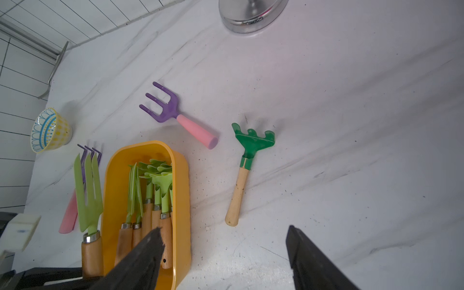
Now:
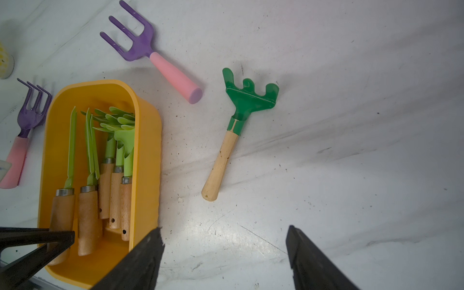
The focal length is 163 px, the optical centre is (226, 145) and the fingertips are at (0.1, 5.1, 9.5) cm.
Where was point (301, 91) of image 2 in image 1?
[293, 130]
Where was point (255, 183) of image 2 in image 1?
[268, 208]
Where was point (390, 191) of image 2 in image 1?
[379, 203]
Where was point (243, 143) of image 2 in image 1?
[253, 176]
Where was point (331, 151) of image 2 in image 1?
[325, 174]
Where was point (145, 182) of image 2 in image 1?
[181, 215]
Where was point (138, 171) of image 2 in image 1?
[176, 206]
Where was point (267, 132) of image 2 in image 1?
[271, 165]
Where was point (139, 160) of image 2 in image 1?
[176, 197]
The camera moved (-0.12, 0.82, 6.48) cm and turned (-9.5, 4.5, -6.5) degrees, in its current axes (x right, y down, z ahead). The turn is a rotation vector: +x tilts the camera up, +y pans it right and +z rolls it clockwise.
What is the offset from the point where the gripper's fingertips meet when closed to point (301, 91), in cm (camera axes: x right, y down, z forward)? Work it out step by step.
In image 1: (293, 130)
Lens distortion: small, but non-square pixels can throw off triangulation
Depth by eye ≈ 20.9 cm
Right of the camera ≈ 9.7 cm
Down from the camera ≈ -6.4 cm
From the fingertips = (right, down, depth) - fingertips = (9.7, -6.4, 20.9) - (0.1, 5.1, 9.5) = (9.6, -11.5, 11.4) cm
Between the fingers? no
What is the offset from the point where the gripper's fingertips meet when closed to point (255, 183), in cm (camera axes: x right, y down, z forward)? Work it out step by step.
In image 1: (268, 208)
Lens distortion: small
With the camera's turn undone = (268, 208) rotated by (9.5, -4.5, 6.5) degrees = (247, 181)
Disparity in x = 247 - 255 = -8 px, too small to triangulate
Depth by eye ≈ 21.7 cm
Right of the camera ≈ 3.9 cm
Down from the camera ≈ 4.8 cm
From the fingertips = (right, down, depth) - fingertips = (3.9, 4.8, 21.7) - (0.1, 5.1, 9.5) = (3.8, -0.3, 12.2) cm
Between the fingers? no
